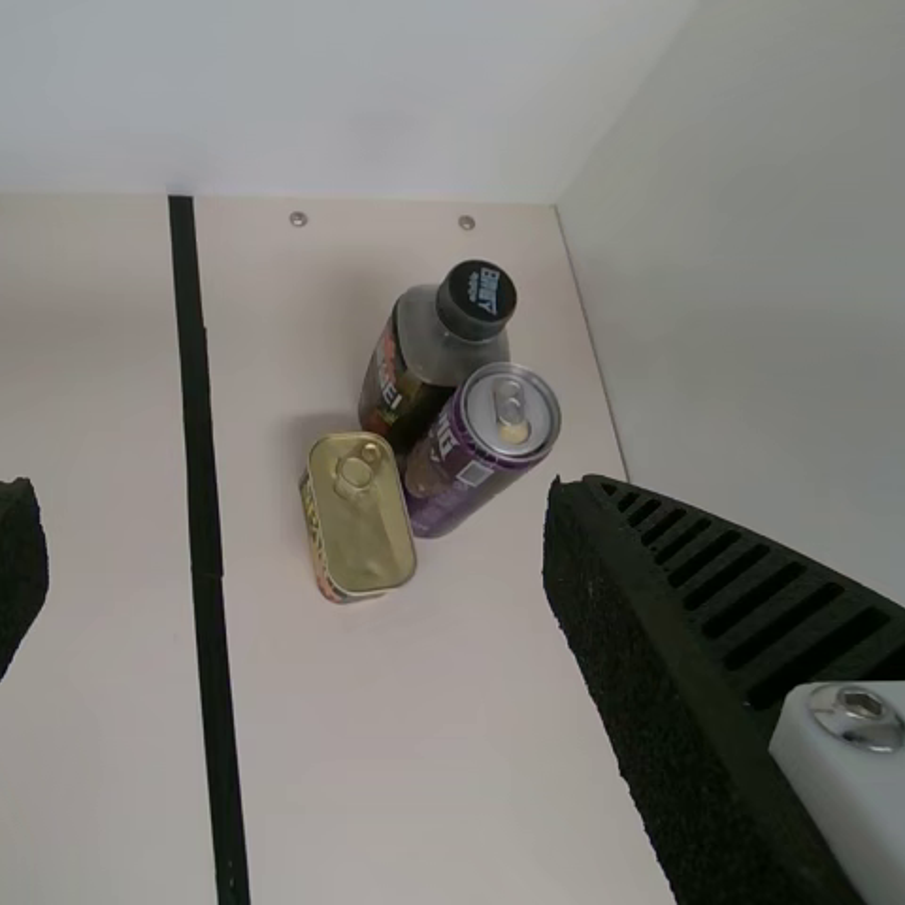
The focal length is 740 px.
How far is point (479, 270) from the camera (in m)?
0.387
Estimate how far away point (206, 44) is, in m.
0.443
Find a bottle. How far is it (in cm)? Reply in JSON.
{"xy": [445, 330], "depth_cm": 39.6}
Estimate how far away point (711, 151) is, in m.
0.457
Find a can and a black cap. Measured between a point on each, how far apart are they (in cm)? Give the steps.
Can: pixel (494, 432), depth ≈ 37.1 cm
Black cap: pixel (474, 302), depth ≈ 37.9 cm
Difference across the image ≈ 6.7 cm
Depth difference = 37.9 - 37.1 = 0.8 cm
Distance = sqrt(difference across the image^2 + depth difference^2) = sqrt(6.7^2 + 0.8^2) = 6.7 cm
